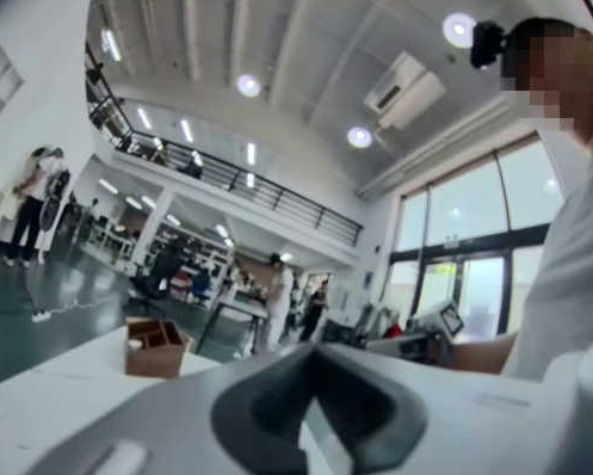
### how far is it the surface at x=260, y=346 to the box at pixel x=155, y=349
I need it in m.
approximately 2.40 m

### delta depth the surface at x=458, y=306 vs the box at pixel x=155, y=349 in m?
approximately 1.55 m

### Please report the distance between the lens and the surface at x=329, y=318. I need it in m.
approximately 4.30 m

